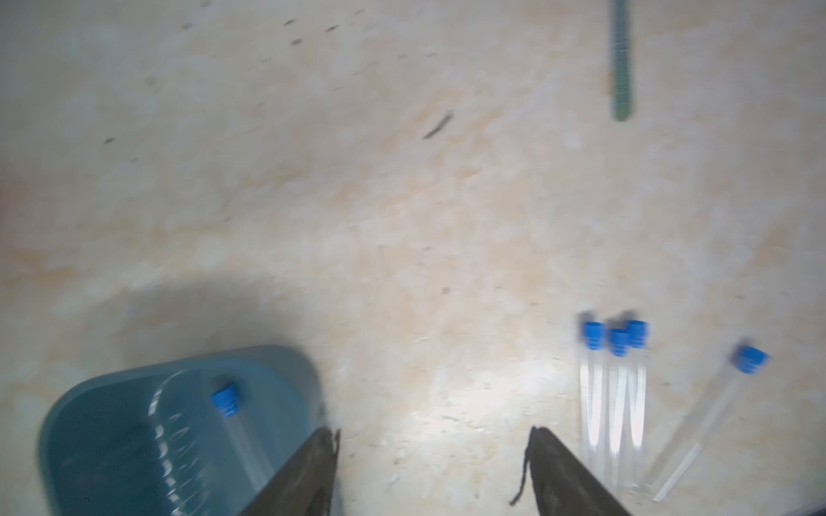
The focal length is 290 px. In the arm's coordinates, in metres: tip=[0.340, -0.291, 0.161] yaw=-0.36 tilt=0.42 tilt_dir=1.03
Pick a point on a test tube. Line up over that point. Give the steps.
Test tube: at (704, 418)
Where the gripper would land: (408, 328)
Gap right in the image: about 0.269 m
Gap up in the image: about -0.084 m
Image right, in the arm's axes = (cos(yaw), sin(yaw)) = (cos(-0.36), sin(-0.36)) = (0.936, -0.352)
Image up, in the arm's axes = (-sin(yaw), cos(yaw)) = (0.352, 0.936)
Move = gap right * image right + gap up * image up = 0.269 * (0.936, -0.352) + (-0.084) * (0.352, 0.936) = (0.222, -0.173) m
Goal = tip + move = (0.340, -0.291) + (0.222, -0.173) = (0.562, -0.464) m
Length of the move = sqrt(0.222^2 + (-0.173)^2) = 0.281 m
Lined up before moving (within 0.02 m)? 0.281 >= 0.02, so no
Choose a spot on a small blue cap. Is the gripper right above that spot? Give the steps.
Small blue cap: at (225, 398)
Where the gripper would land: (408, 328)
Gap right in the image: about -0.144 m
Gap up in the image: about -0.046 m
Image right, in the arm's axes = (cos(yaw), sin(yaw)) = (cos(-0.36), sin(-0.36)) = (0.936, -0.352)
Image up, in the arm's axes = (-sin(yaw), cos(yaw)) = (0.352, 0.936)
Move = gap right * image right + gap up * image up = -0.144 * (0.936, -0.352) + (-0.046) * (0.352, 0.936) = (-0.151, 0.008) m
Goal = tip + move = (0.340, -0.291) + (-0.151, 0.008) = (0.189, -0.283) m
Length of the move = sqrt((-0.151)^2 + 0.008^2) = 0.151 m
Lined up (within 0.02 m)? 0.151 >= 0.02, so no
